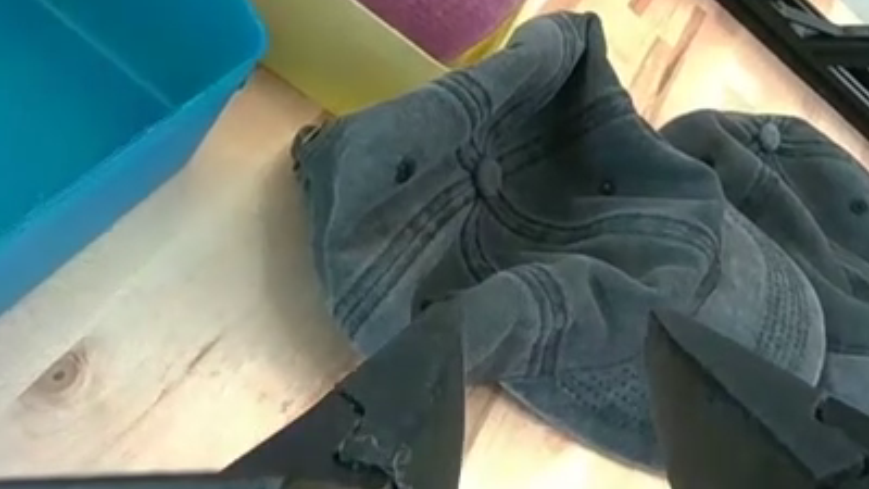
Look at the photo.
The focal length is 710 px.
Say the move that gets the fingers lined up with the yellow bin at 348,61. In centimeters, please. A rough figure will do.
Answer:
7 cm to the left and 2 cm up should do it.
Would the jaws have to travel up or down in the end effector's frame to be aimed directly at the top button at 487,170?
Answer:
In the gripper's own frame, the vertical direction toward the top button at 487,170 is down.
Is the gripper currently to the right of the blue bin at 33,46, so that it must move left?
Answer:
Yes.
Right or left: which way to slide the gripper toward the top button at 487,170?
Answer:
Going by the photo, left.
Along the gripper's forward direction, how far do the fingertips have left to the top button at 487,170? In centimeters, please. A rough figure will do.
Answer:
The top button at 487,170 is 18 cm ahead.
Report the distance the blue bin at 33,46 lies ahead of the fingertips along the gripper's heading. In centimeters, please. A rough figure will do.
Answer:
16 cm in the pointing direction.
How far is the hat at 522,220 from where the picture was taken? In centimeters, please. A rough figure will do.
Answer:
Somewhere near 30 cm.
